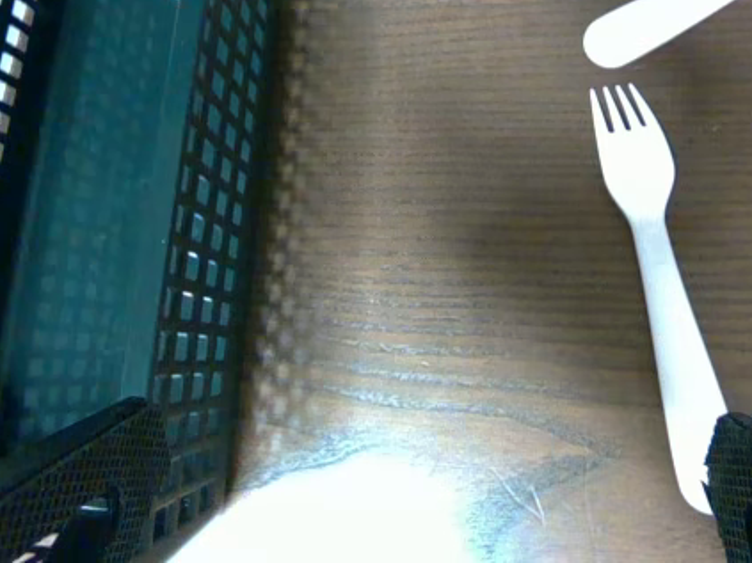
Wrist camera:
Operator: Along the tool's pointing axis, how far past the tip is the white spoon located at <660, 15>? I need it in cm. Roughly is fine.
Robot: 18
Operator: how far the white fork from gripper fingers
I need it in cm. Roughly is fine.
Robot: 16
Operator: What's the sideways correction so the jaws line up with the white spoon located at <660, 15>? I need it in cm. Roughly is fine.
Robot: right 9
Operator: In the tool frame, where vertically is the white spoon located at <660, 15> compared with the gripper's line of pointing? I need it in cm. Roughly is fine.
Robot: up 6
